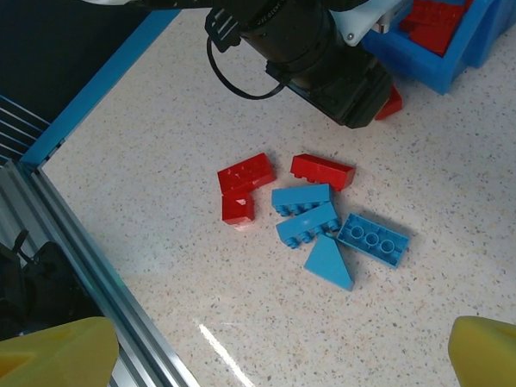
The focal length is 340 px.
Would tapping the light blue brick at [374, 240] from the right move it closer to the middle of the image?
Answer: Yes.
For someone behind the camera facing the same way, is the blue bin at [491, 15] on their left-hand side?
Answer: No.
